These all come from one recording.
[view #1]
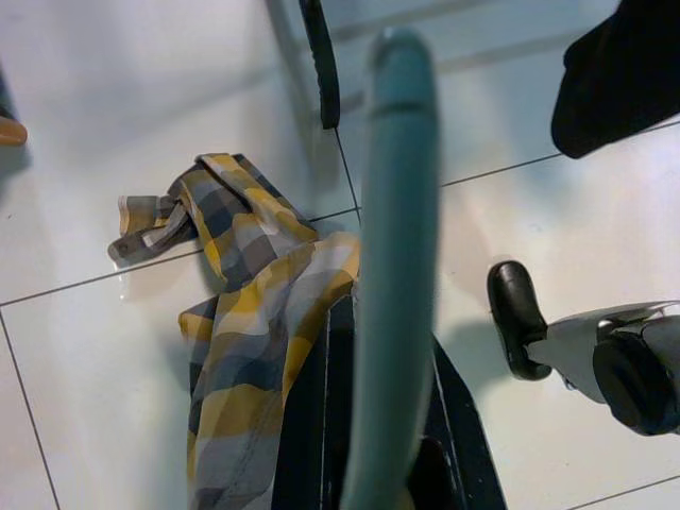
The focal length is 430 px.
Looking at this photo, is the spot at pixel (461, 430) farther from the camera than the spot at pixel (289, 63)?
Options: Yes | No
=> No
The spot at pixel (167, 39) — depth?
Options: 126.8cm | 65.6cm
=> 65.6cm
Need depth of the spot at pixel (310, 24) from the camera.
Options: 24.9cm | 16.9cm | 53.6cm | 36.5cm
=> 53.6cm
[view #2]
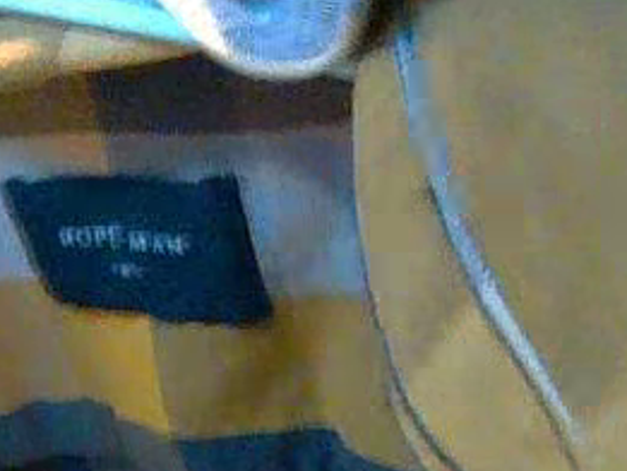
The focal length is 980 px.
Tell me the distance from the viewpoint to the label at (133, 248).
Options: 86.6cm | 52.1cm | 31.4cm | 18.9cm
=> 18.9cm
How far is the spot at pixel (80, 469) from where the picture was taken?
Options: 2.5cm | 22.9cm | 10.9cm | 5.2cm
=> 22.9cm
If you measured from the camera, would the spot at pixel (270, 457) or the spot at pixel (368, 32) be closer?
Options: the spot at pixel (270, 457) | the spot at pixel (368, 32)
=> the spot at pixel (368, 32)
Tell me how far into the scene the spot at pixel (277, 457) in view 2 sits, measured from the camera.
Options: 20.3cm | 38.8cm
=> 20.3cm
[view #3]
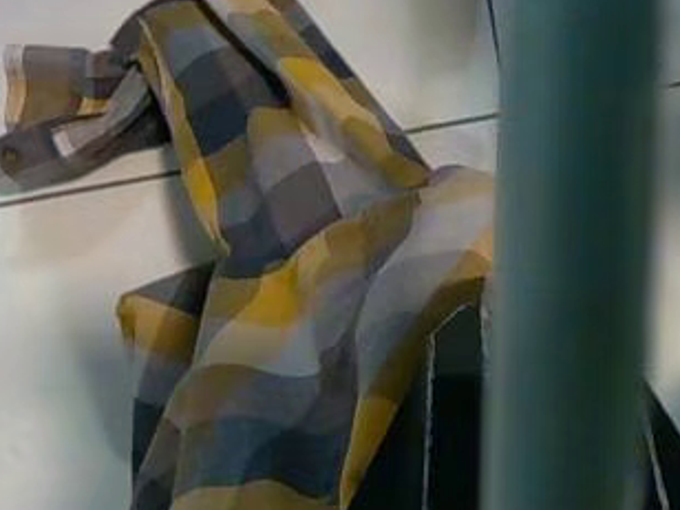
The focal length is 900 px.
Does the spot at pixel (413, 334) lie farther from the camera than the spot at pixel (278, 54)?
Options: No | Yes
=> No
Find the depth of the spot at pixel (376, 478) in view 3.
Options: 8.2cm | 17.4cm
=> 8.2cm
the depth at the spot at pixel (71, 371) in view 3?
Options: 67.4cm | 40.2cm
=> 67.4cm
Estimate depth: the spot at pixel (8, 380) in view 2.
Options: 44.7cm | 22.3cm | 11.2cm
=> 22.3cm
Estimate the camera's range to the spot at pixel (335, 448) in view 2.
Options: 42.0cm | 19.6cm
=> 19.6cm
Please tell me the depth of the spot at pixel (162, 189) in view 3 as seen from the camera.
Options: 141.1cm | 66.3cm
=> 66.3cm
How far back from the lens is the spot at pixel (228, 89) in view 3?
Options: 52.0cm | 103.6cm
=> 52.0cm
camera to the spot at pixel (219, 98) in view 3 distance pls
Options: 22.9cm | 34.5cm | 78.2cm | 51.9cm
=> 51.9cm
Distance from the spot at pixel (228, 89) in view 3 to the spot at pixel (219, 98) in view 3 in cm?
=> 0.7cm.
